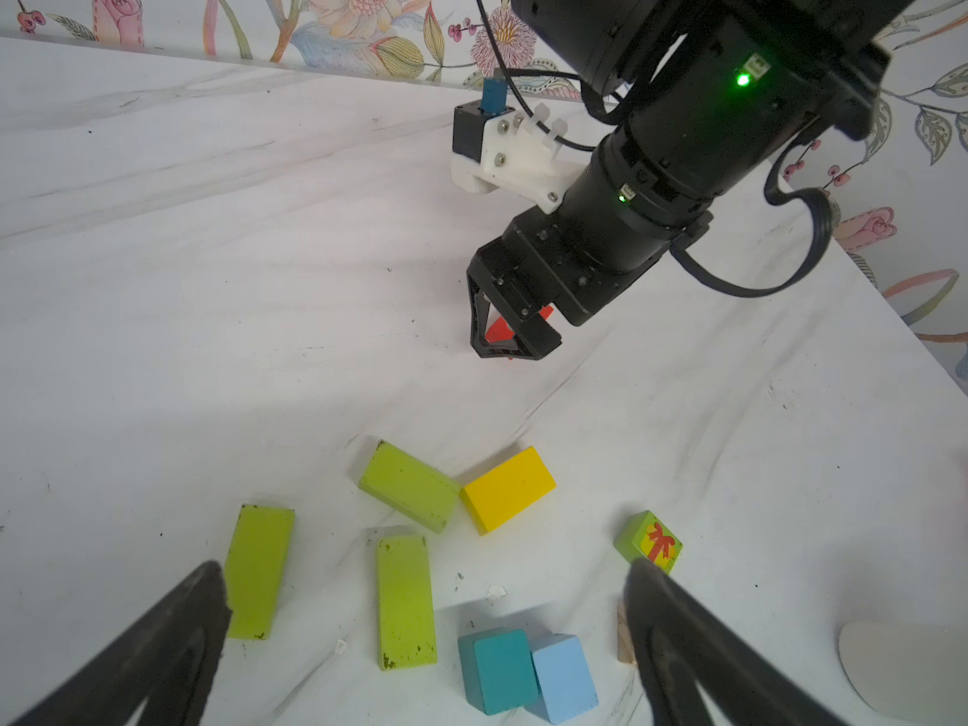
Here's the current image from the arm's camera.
Would a small rightward step of the gripper, as seen by the wrist camera, shrink its side-to-side gap to the yellow block at (515, 485)? Yes
Going from the bottom of the image toward the top, which do you get to later: the teal cube at (500, 679) or the yellow block at (515, 485)? The yellow block
